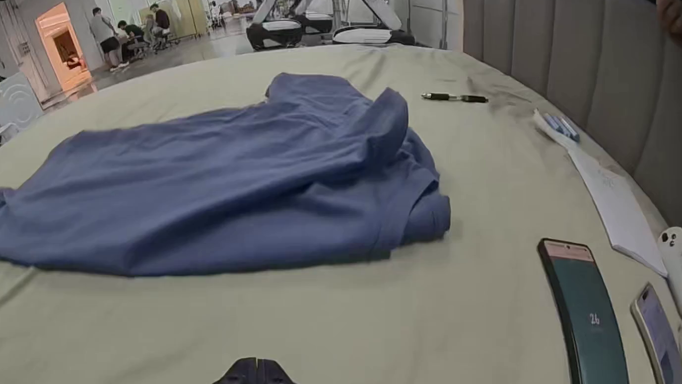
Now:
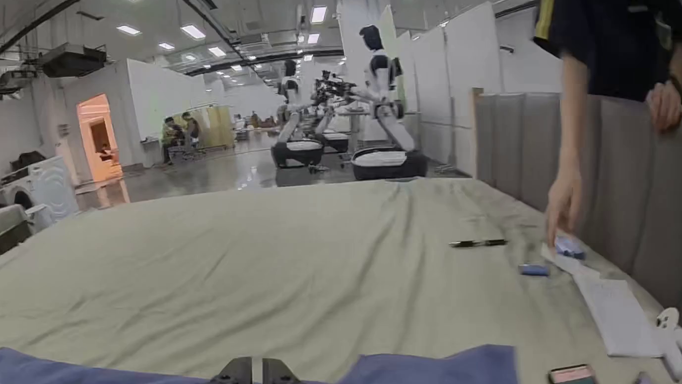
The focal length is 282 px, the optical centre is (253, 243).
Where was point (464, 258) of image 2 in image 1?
[438, 110]
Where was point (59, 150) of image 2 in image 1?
[22, 69]
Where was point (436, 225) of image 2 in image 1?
[407, 80]
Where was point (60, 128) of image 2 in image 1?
[21, 47]
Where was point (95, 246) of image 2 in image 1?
[46, 140]
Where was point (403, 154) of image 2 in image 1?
[387, 32]
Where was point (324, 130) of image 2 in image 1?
[305, 11]
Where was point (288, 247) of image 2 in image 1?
[233, 99]
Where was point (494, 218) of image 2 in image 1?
[477, 83]
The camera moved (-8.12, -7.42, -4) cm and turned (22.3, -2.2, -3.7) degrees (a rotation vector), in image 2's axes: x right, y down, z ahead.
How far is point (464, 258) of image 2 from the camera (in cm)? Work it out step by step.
Match in image 1: (438, 110)
Lens distortion: too large to triangulate
Estimated depth ≈ 43.2 cm
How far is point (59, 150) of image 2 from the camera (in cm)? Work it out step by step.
Match in image 1: (22, 69)
Lens distortion: too large to triangulate
Estimated depth ≈ 632.9 cm
